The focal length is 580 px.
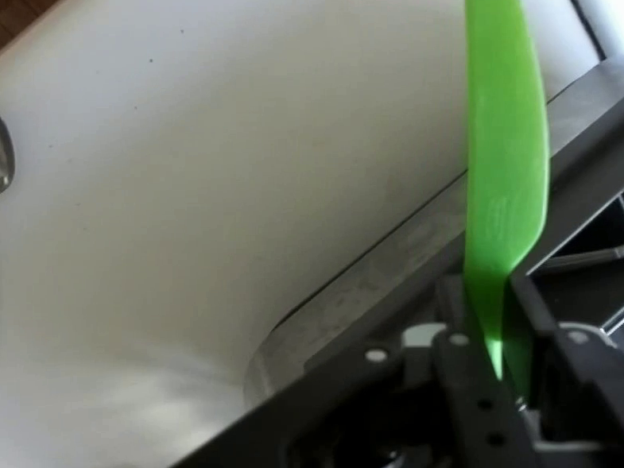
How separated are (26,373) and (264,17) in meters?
0.246

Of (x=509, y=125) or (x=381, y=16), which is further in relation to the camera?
(x=381, y=16)

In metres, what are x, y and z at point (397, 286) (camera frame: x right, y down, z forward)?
(0.040, 0.025, 0.270)

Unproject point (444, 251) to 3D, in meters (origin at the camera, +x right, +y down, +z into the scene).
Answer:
(0.062, 0.008, 0.266)

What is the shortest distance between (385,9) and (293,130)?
8.9cm

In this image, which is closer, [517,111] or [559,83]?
[517,111]

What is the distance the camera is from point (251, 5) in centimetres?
32.9

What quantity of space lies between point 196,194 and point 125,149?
4.4 centimetres

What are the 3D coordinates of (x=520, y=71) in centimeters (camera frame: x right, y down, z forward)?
(5.4, -4.2, 14.7)

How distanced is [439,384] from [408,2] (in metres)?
0.292

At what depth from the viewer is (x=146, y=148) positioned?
1.110 feet

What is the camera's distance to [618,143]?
25.3 centimetres

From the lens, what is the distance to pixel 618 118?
0.259 meters

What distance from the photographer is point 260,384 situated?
305mm

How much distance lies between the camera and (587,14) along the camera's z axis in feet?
1.194

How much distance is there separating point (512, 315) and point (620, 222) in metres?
0.131

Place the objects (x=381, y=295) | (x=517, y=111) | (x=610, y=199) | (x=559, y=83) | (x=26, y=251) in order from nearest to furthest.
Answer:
1. (x=517, y=111)
2. (x=610, y=199)
3. (x=381, y=295)
4. (x=26, y=251)
5. (x=559, y=83)

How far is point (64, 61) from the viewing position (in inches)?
12.55

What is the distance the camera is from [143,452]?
0.390 metres

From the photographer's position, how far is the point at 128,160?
1.109 ft

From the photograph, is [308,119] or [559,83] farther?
[559,83]

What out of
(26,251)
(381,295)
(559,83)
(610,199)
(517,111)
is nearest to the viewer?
(517,111)

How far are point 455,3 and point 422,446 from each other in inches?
11.80
